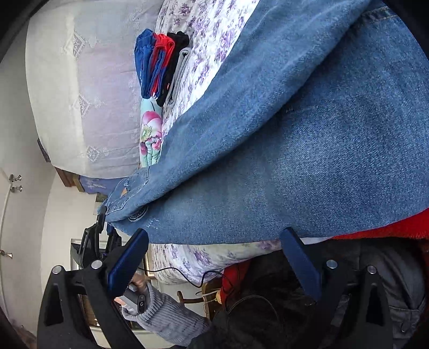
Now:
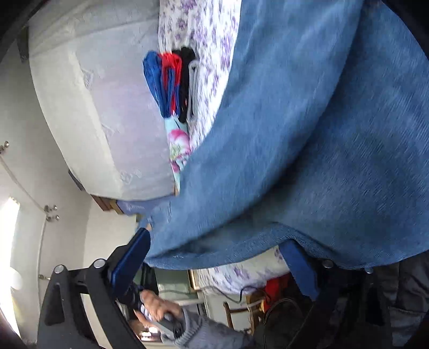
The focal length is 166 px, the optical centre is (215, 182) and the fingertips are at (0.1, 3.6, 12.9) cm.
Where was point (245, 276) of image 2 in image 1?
[205, 261]
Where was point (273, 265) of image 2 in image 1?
[238, 248]
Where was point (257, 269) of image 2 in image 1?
[220, 253]
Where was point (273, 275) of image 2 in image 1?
[234, 260]
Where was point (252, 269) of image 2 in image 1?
[214, 252]
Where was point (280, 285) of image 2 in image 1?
[236, 274]
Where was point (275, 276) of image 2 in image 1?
[235, 262]
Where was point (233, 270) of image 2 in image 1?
[194, 254]
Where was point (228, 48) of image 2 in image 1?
[227, 43]
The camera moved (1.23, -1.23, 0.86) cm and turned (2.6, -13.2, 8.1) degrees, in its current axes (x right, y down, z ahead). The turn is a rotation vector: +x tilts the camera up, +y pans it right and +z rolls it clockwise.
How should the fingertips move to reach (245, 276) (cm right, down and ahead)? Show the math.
Same point in image 1: (205, 261)
Lens distortion: too large to triangulate
Depth by eye ≈ 23.0 cm
Right of the camera ≈ 4.7 cm
Down from the camera ≈ 14.9 cm
From the fingertips = (right, down, depth) − fingertips = (4.7, 14.9, 23.0) − (0.1, 3.6, 12.9) = (4.6, 11.3, 10.1) cm
Would closing now pinch that exact spot? no
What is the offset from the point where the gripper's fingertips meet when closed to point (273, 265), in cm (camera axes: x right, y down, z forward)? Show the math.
Same point in image 1: (238, 248)
Lens distortion: too large to triangulate
Depth by eye ≈ 14.7 cm
Right of the camera ≈ 5.9 cm
Down from the camera ≈ 8.4 cm
From the fingertips = (right, down, depth) − fingertips = (5.9, 8.4, 14.7) − (0.1, 3.6, 12.9) = (5.8, 4.8, 1.8) cm
Would closing now pinch that exact spot? no
